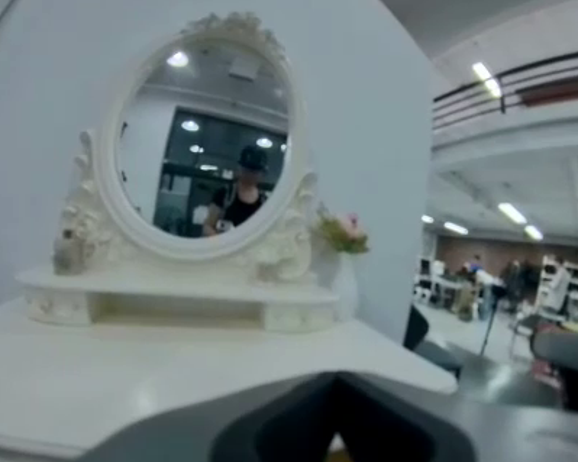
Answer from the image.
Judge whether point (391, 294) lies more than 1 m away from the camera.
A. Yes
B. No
B.
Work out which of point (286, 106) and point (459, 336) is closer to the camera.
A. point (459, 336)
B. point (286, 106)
B.
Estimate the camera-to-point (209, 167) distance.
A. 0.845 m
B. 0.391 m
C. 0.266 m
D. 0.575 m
D.
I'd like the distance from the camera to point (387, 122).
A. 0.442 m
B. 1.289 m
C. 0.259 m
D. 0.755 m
D.
